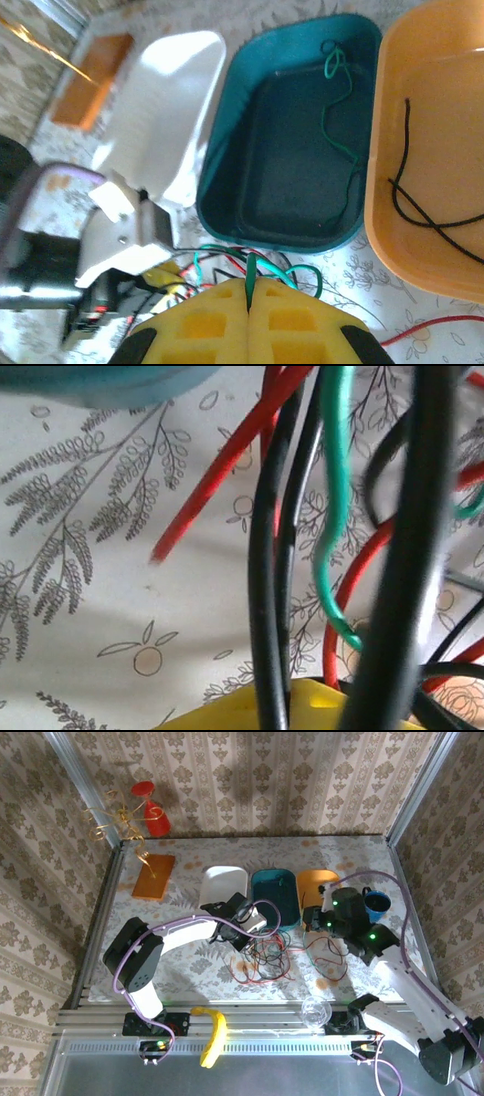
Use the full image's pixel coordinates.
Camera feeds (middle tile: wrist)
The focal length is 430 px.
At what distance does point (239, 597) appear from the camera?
0.13 metres

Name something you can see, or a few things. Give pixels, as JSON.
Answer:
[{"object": "cables", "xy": [404, 557]}]

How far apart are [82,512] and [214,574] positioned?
0.130ft

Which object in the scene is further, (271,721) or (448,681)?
(448,681)

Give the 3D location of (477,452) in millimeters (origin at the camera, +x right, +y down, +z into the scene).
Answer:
(74, -30, 129)

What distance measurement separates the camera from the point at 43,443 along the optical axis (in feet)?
0.39

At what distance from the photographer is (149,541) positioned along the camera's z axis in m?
0.12

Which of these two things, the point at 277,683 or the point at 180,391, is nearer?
the point at 277,683

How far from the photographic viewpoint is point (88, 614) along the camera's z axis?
12.3 cm

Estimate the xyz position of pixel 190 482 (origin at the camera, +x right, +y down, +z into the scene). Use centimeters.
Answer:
(-1.4, -1.8, 12.2)

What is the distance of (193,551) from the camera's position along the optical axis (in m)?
0.12

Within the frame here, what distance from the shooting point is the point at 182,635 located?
125 millimetres

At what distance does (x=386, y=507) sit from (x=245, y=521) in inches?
1.70

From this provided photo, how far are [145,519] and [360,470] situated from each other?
64mm

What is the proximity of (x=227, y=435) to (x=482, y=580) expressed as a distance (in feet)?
0.30

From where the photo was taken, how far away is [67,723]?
0.408 ft

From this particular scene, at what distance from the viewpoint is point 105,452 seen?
11.9 cm
